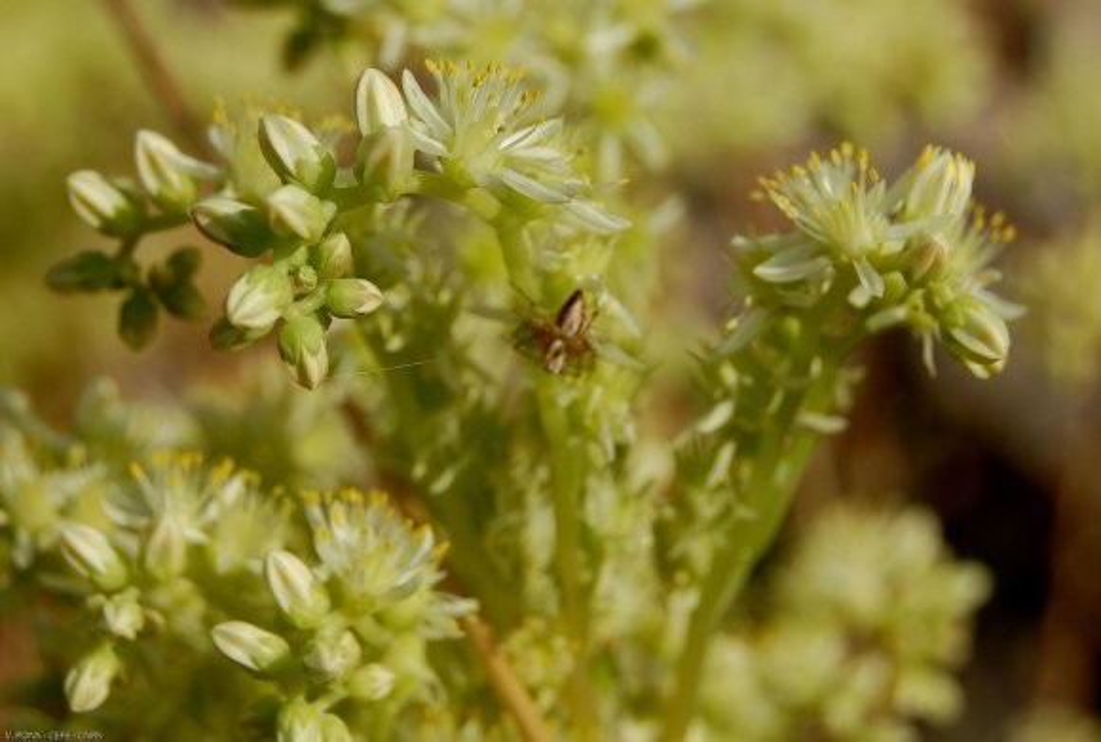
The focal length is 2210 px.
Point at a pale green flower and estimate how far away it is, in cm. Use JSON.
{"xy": [498, 137], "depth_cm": 13.1}
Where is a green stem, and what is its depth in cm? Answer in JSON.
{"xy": [568, 549], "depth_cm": 14.4}
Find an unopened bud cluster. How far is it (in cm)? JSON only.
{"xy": [312, 204], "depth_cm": 12.5}
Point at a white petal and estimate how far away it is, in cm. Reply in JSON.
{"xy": [532, 186], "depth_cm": 12.9}
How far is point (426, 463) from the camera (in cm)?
14.6
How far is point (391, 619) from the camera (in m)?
0.135
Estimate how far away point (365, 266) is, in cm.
13.9
